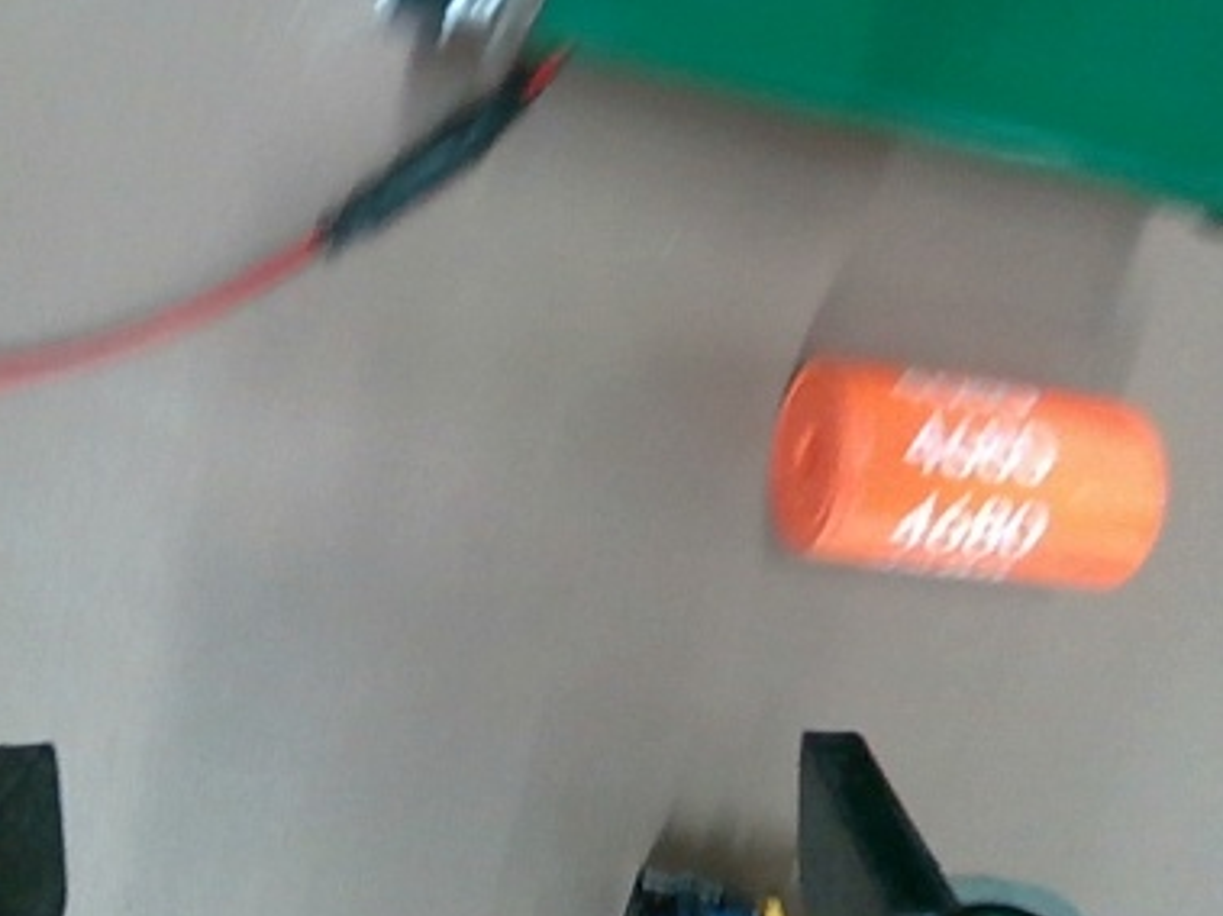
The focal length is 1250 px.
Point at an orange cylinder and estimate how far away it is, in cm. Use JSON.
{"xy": [905, 472], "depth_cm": 27.8}
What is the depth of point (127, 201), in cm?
29.0
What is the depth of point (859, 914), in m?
0.122
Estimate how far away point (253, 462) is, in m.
0.306
